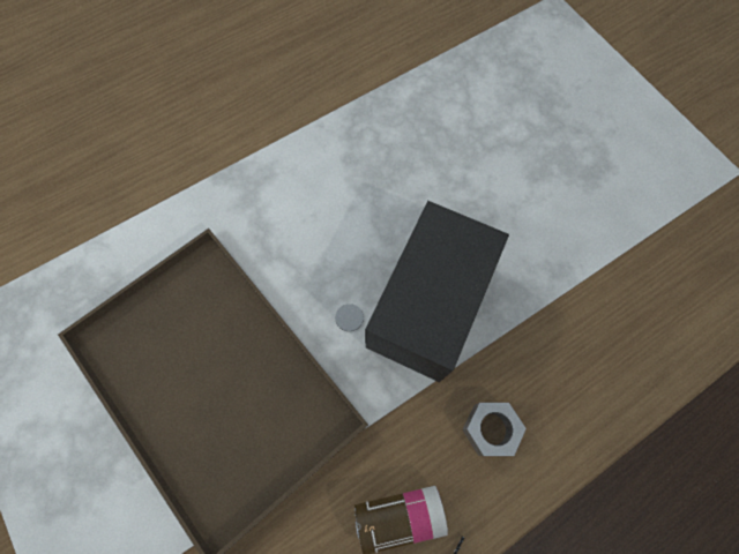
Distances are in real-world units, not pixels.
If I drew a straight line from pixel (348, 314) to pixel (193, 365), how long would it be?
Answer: 13.3 cm
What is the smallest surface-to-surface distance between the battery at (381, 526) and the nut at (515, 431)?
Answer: 4.2 cm
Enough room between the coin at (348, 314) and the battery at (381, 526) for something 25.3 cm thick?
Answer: No
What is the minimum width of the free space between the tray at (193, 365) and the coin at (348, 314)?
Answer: 3.2 cm
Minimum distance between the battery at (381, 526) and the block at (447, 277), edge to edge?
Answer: 7.7 cm
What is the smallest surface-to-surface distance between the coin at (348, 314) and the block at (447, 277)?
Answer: 1.1 cm
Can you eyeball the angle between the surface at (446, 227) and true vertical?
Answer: 90 degrees
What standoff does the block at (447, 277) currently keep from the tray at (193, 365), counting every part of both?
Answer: 3.8 cm
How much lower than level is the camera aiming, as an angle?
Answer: 71 degrees
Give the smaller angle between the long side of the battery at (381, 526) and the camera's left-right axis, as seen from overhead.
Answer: 12 degrees
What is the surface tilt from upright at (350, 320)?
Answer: 90 degrees
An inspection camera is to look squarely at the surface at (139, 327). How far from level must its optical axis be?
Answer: 90 degrees
